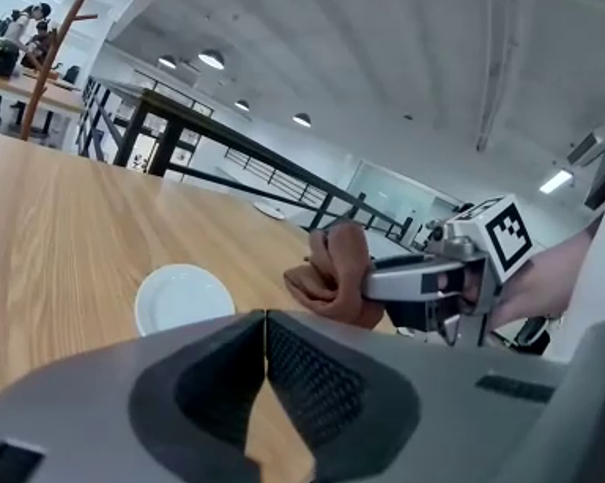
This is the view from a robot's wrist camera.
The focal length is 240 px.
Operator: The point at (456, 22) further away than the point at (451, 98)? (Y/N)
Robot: N.
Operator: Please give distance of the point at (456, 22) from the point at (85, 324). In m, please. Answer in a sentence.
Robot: In the real scene, the point at (456, 22) and the point at (85, 324) are separated by 4.09 m, point to point.
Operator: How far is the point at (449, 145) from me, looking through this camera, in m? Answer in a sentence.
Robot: The camera sees the point at (449, 145) at a depth of 4.95 m.
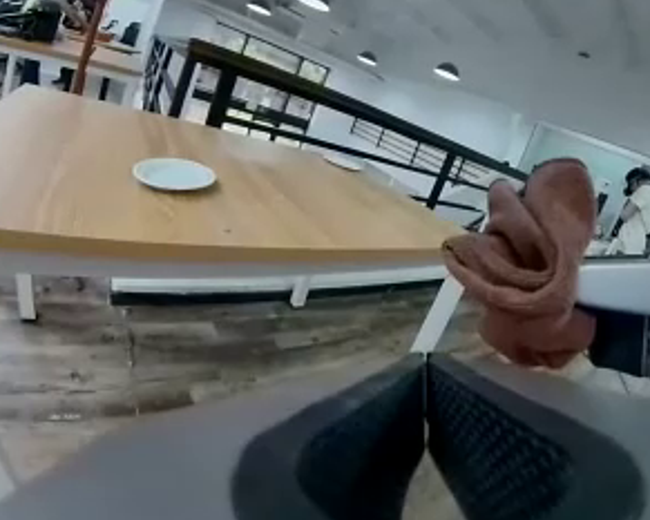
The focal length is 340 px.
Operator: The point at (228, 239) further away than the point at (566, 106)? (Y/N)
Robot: N.
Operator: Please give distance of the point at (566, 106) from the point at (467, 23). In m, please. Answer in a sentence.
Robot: In the real scene, the point at (566, 106) and the point at (467, 23) are separated by 2.33 m, point to point.
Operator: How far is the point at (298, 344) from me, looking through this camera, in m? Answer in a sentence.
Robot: The camera sees the point at (298, 344) at a depth of 1.52 m.
